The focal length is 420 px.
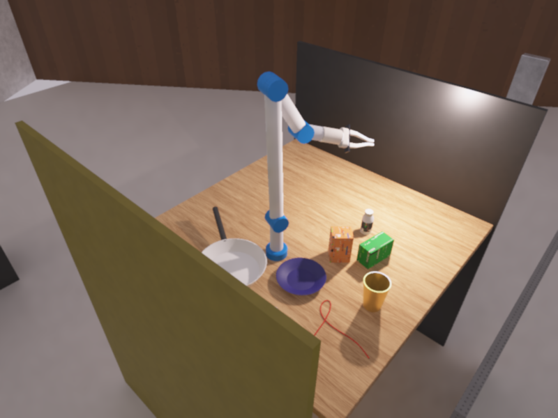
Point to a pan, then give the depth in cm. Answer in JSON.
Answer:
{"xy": [236, 256], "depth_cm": 151.8}

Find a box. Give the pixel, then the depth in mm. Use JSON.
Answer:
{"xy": [374, 249], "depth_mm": 1439}

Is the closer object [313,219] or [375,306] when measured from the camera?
[375,306]

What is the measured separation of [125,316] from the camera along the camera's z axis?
1.355 meters

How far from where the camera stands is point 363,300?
133.0cm

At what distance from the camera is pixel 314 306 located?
134.9 cm

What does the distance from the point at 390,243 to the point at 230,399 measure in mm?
777

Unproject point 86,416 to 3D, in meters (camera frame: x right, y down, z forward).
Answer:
(-0.869, 0.939, 1.891)

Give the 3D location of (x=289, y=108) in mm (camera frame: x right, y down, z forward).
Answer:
(31, -287, 1193)

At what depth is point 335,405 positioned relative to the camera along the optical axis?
109.6 cm

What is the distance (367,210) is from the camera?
157.6 centimetres

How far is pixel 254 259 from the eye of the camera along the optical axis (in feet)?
4.937

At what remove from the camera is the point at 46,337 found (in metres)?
2.211

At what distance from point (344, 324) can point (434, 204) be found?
0.760 m

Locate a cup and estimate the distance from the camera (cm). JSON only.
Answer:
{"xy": [375, 283], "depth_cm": 133.8}

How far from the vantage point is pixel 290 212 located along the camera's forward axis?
5.656 ft

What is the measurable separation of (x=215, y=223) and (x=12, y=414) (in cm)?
131.6

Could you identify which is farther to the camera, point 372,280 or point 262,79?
point 372,280

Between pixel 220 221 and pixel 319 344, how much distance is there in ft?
3.302

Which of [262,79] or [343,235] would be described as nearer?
[262,79]
